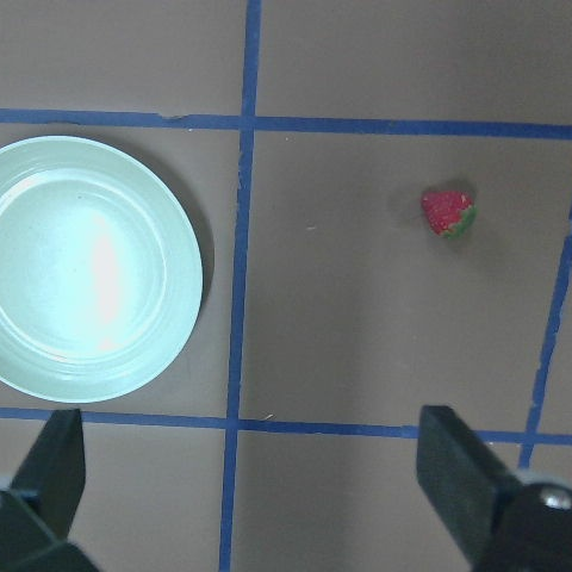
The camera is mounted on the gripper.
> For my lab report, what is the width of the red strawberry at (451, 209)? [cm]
3.1 cm
